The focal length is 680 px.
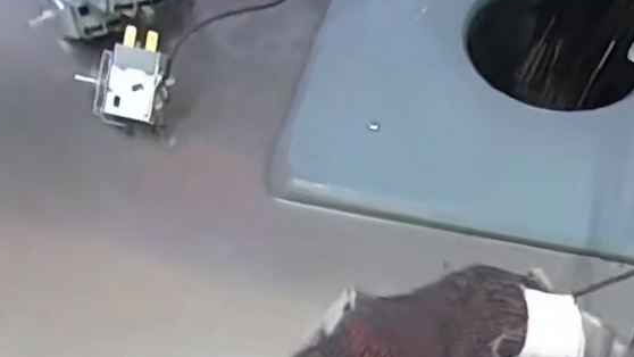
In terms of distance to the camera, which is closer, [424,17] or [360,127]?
[360,127]

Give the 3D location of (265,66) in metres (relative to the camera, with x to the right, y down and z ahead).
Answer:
(-0.034, -0.076, 0.468)

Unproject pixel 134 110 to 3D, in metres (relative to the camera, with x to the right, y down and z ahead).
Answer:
(-0.111, -0.041, 0.433)

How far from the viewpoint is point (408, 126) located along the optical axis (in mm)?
428

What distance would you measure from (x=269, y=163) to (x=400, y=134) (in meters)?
0.083

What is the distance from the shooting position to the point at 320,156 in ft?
1.373

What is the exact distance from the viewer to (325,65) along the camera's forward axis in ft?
1.508

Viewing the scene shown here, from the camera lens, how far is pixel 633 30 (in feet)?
1.337

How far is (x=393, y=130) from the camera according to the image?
42.6cm

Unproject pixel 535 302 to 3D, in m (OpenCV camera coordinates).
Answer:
(0.071, 0.040, 0.214)

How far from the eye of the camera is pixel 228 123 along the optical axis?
0.445 metres

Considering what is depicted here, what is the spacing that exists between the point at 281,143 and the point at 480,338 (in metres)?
0.241

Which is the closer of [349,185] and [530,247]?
[530,247]

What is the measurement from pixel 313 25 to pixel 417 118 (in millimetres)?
115

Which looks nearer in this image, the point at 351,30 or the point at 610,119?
the point at 610,119

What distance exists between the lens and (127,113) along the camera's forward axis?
17.05 inches

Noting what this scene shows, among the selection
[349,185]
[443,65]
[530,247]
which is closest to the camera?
[530,247]

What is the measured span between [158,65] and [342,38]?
0.127m

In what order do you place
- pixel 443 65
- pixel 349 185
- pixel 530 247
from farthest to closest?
pixel 443 65
pixel 349 185
pixel 530 247

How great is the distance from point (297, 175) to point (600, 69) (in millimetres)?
208

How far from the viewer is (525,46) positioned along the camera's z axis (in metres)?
0.528

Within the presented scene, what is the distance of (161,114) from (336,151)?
11.6 centimetres

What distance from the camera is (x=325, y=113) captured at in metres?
0.435
